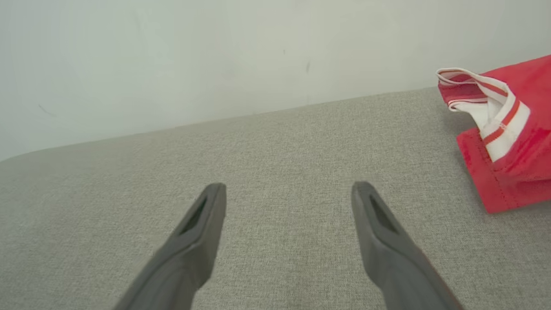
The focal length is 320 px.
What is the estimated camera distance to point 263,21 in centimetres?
49.9

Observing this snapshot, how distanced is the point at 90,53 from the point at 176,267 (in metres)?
0.63

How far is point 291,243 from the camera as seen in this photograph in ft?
0.70

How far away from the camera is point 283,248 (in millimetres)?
211

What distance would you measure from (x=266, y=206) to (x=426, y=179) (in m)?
0.12

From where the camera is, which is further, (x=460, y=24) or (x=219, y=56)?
(x=219, y=56)

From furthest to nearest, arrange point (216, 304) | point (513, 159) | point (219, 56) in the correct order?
point (219, 56), point (216, 304), point (513, 159)

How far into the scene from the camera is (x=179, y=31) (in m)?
0.53

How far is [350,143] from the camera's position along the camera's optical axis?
293 mm

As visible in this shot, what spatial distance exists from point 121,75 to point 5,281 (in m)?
0.42

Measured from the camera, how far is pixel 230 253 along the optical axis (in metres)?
0.22

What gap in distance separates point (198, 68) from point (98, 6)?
182mm

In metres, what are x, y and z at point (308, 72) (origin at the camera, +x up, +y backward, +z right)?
(0.140, -0.536, 0.056)

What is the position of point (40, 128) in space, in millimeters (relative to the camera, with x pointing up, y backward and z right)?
(59, -725, -518)

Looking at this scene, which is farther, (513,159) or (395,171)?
(395,171)

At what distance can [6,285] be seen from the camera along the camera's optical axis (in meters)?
0.26

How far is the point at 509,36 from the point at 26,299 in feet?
2.10

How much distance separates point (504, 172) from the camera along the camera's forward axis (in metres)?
0.15

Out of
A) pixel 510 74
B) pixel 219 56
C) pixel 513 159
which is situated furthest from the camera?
pixel 219 56

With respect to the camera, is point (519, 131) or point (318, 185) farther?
point (318, 185)

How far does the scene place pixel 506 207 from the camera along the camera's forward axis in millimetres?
181

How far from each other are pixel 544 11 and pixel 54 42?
79.5cm

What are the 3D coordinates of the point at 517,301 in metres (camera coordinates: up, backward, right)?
(-0.074, -0.148, 0.122)
